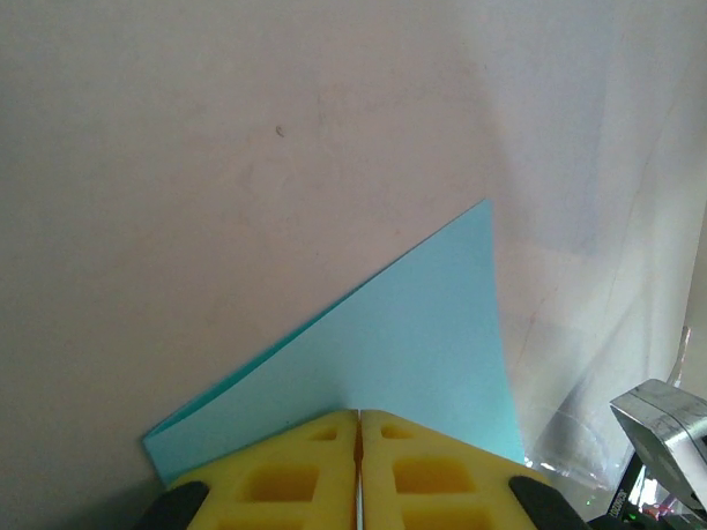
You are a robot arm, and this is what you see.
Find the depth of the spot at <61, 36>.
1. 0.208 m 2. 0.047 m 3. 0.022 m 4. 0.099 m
2
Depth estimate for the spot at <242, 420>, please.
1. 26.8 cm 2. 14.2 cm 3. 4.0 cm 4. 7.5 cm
4
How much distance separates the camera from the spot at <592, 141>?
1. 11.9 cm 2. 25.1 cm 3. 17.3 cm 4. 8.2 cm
3
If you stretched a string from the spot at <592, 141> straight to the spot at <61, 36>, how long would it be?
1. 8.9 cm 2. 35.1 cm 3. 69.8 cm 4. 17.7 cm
4
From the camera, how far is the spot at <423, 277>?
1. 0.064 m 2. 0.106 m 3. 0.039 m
2
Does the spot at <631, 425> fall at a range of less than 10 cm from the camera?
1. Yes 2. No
2
